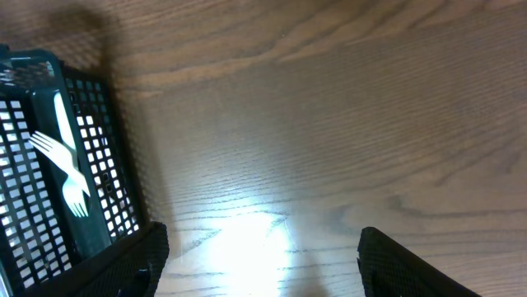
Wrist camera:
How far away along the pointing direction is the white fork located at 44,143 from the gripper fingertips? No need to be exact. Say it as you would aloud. twenty-two centimetres
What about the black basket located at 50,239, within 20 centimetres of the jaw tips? no
